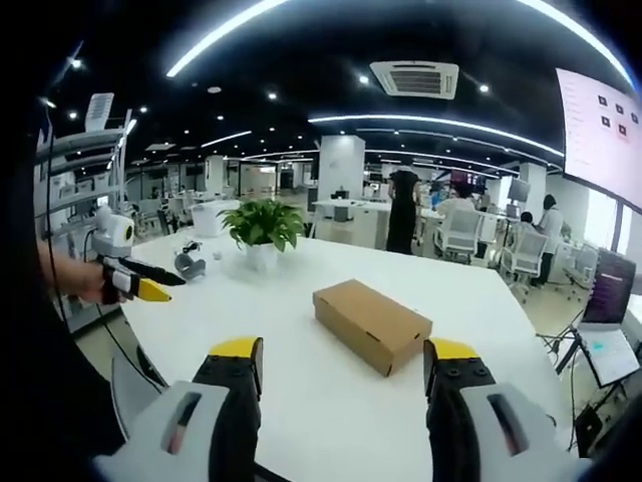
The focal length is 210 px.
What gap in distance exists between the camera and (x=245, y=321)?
1.807ft

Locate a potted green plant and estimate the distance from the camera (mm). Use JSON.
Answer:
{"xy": [262, 227], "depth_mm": 809}

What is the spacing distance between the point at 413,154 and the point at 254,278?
6087 mm

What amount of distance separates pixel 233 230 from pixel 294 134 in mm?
5449

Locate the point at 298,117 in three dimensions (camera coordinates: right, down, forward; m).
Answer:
(-0.879, -2.860, 4.060)

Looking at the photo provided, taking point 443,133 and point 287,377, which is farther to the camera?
point 443,133

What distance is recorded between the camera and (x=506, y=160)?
476.2cm

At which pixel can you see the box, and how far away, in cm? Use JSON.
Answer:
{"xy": [371, 323], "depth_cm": 45.2}

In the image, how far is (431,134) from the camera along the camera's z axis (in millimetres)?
4443

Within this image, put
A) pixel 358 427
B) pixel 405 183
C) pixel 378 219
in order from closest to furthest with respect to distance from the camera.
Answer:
pixel 358 427, pixel 405 183, pixel 378 219

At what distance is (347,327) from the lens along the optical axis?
1.564ft

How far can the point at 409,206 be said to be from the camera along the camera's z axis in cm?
279.5

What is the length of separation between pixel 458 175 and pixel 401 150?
10.746 ft

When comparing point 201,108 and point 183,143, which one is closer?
point 201,108

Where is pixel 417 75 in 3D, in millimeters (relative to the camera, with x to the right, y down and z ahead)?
(881, -1871, 1640)

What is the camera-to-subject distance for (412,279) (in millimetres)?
888

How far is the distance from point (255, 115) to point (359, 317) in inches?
187.51

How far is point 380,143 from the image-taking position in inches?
224.61

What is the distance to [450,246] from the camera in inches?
90.89
